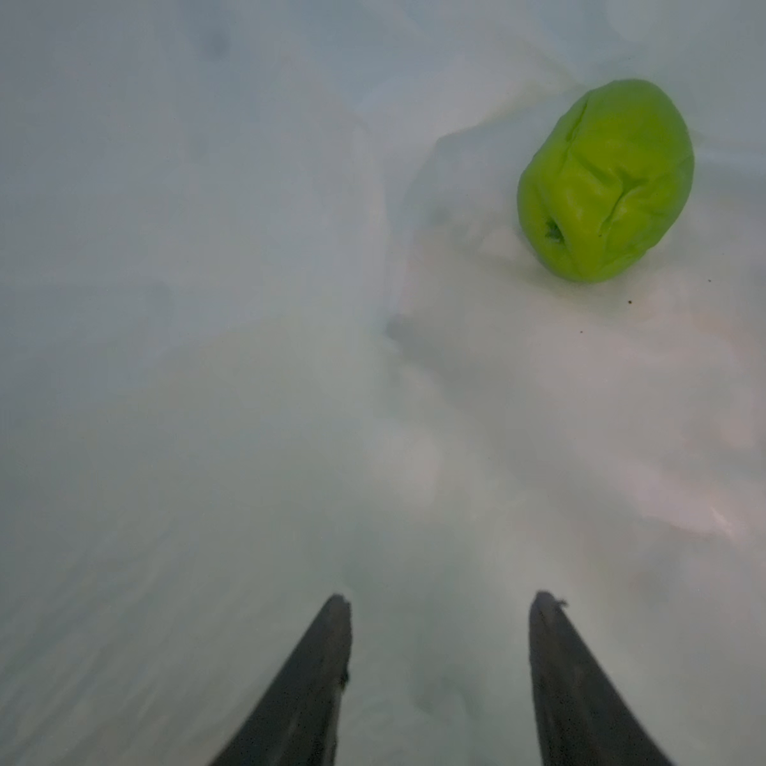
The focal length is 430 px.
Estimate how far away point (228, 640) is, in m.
0.157
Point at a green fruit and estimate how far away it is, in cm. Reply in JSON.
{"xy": [605, 182], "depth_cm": 17.1}
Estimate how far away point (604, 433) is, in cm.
18.1
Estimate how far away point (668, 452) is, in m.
0.175
